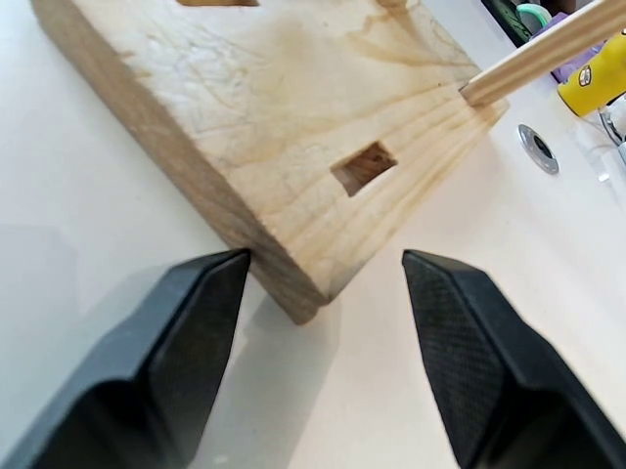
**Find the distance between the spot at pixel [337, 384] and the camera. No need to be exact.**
approx. 10 centimeters

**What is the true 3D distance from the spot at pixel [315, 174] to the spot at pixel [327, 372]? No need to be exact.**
approx. 7 centimeters

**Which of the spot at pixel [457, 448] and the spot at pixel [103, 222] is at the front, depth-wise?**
the spot at pixel [457, 448]

